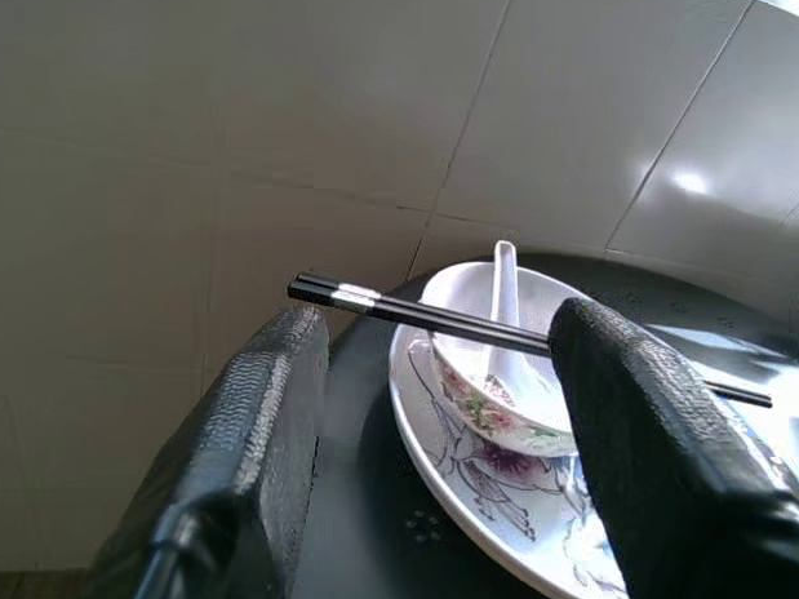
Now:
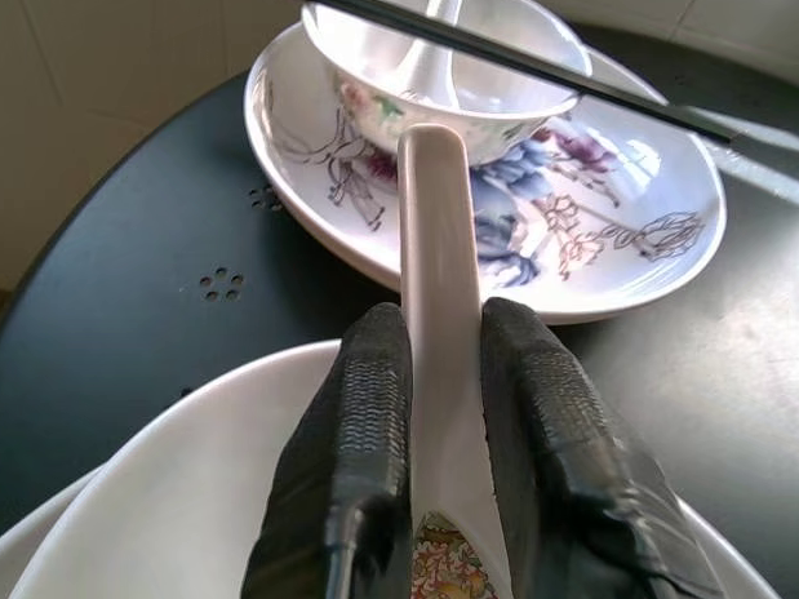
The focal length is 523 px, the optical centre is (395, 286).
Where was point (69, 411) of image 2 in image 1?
out of view
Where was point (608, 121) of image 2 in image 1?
hidden
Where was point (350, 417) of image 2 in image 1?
on the gripper
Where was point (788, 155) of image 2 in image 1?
[729, 356]
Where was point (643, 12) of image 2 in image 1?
[579, 239]
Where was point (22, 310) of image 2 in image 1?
out of view
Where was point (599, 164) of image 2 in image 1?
hidden
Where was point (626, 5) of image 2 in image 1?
[567, 236]
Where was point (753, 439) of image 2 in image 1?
out of view
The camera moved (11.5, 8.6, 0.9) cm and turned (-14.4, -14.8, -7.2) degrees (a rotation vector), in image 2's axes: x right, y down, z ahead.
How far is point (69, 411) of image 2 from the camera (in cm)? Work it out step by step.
Same point in image 1: out of view, so can't triangulate
Estimated depth ≈ 15.6 cm
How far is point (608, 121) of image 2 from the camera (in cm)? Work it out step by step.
Same point in image 1: hidden, so can't triangulate
Estimated depth ≈ 26.2 cm
